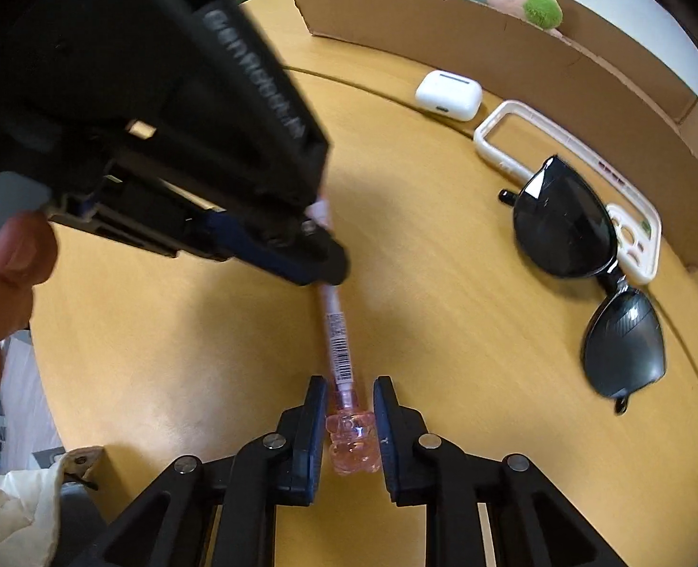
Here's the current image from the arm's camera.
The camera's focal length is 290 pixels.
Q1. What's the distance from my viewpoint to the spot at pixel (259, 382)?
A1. Approx. 5.0 inches

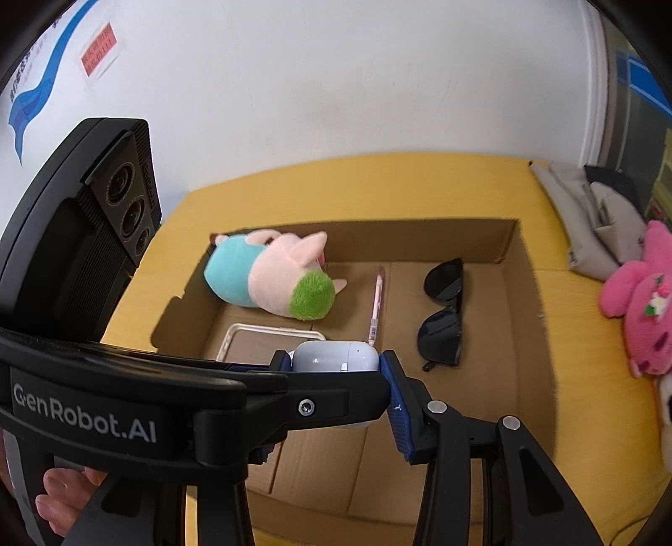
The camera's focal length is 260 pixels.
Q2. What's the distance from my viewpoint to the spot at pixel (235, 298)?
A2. Approx. 13.1 inches

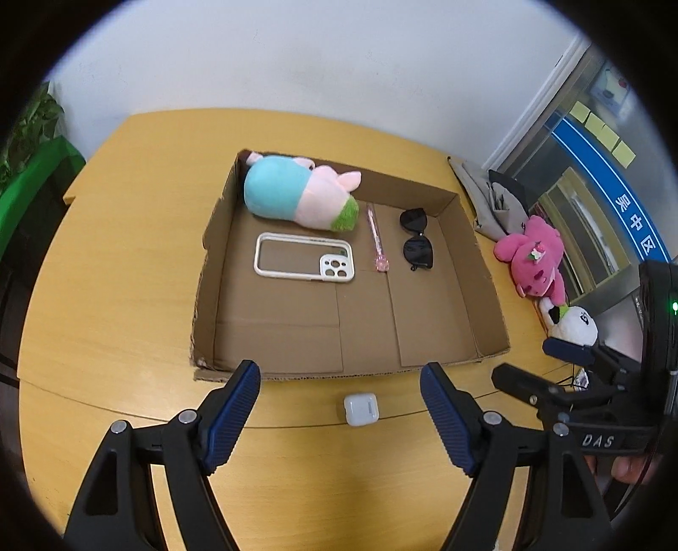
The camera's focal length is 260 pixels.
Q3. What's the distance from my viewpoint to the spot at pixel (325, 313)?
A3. Approx. 15.6 inches

